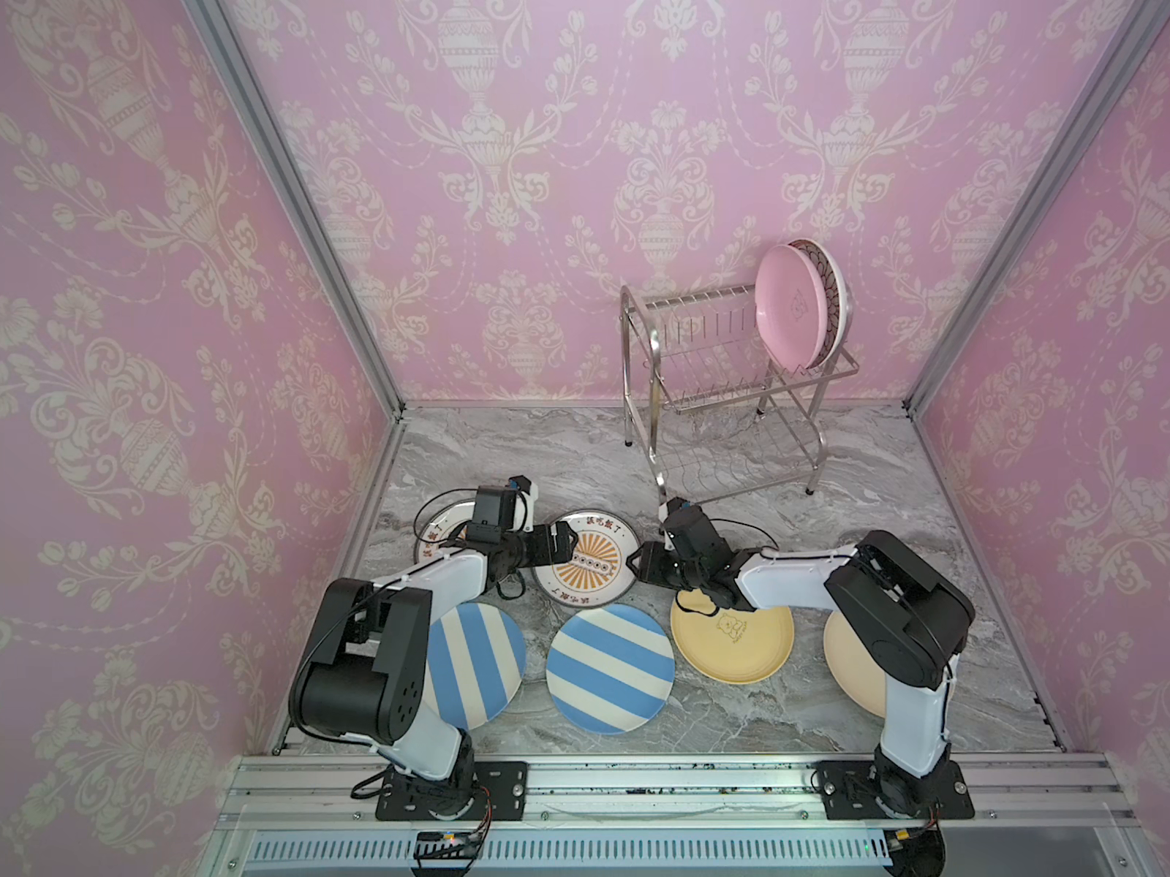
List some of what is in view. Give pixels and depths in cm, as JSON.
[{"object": "pink plate with bear", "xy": [780, 289], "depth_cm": 90.5}, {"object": "silver metal dish rack", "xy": [719, 420], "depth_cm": 121.1}, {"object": "white floral plate, orange rim", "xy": [836, 288], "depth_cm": 76.7}, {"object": "aluminium base rail frame", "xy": [580, 818], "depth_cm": 73.6}]
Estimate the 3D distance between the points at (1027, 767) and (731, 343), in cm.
77.5
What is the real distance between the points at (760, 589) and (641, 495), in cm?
43.6
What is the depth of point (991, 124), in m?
0.82
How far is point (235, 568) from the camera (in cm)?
77.9
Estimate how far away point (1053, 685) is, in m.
0.88
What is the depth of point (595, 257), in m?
1.00
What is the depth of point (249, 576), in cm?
80.7
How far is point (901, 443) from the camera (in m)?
1.17
